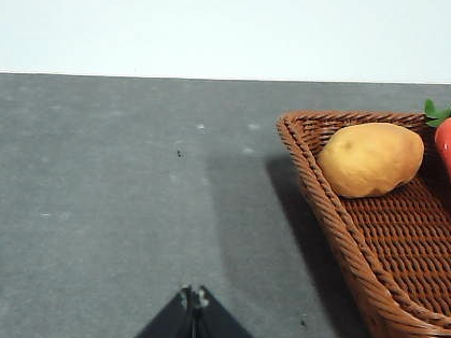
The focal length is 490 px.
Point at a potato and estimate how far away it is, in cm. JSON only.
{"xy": [366, 159], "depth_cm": 39.0}
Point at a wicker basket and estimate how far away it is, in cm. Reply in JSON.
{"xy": [388, 252], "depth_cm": 35.5}
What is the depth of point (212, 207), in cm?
42.3
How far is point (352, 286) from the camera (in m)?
0.289
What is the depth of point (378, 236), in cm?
37.6
